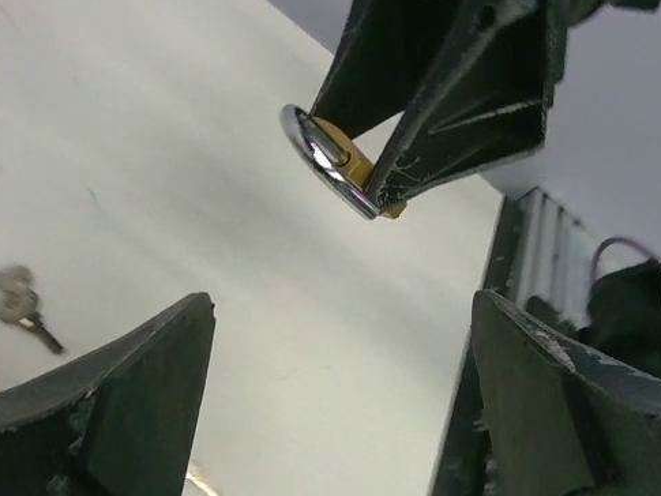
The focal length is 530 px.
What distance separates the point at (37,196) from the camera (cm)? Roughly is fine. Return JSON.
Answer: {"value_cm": 34}
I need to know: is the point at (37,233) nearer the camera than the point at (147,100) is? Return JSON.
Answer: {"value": true}
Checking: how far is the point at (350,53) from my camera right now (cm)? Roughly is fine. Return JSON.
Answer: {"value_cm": 23}
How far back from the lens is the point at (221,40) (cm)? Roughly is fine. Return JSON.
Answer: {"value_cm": 52}
